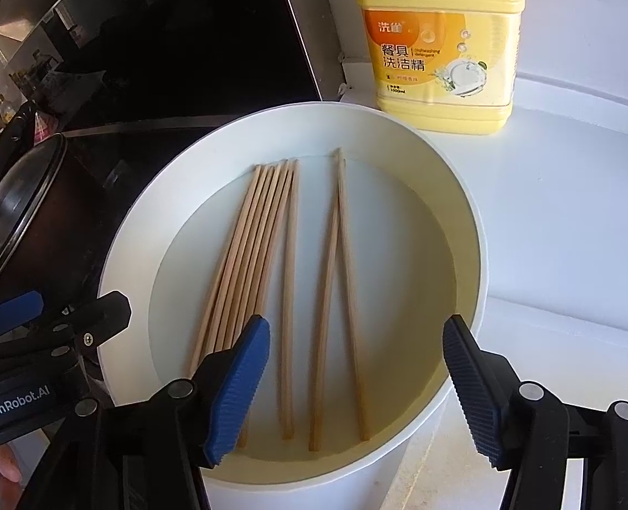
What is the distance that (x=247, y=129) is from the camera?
291 millimetres

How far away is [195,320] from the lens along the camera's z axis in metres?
0.264

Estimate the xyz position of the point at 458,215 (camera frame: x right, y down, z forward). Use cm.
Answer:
(9.2, -2.5, 20.3)

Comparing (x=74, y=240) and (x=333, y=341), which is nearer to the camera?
(x=333, y=341)

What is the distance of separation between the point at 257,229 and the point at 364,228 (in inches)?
3.57

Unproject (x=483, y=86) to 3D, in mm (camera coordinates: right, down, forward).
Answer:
(144, -148, 243)

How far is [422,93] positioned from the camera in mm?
274

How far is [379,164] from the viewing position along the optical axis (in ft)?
0.906

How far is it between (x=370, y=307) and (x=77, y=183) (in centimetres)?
29.0

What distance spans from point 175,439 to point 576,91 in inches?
16.51

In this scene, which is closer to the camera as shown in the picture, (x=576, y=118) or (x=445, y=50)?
(x=445, y=50)

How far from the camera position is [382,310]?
226 mm

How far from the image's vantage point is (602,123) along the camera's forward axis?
25.9 centimetres

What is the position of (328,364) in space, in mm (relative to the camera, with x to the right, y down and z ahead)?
(9, 73, 219)

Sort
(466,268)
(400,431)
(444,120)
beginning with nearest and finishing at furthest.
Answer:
(400,431), (466,268), (444,120)

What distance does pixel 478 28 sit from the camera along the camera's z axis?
19.6 centimetres

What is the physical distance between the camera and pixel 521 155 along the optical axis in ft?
0.903

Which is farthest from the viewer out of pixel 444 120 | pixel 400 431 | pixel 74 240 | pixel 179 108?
pixel 179 108

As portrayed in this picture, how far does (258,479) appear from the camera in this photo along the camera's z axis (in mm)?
152

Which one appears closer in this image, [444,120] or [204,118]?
[444,120]

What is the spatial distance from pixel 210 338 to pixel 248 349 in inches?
6.55

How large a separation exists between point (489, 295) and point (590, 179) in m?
0.170

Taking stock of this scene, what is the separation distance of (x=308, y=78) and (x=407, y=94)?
0.109m
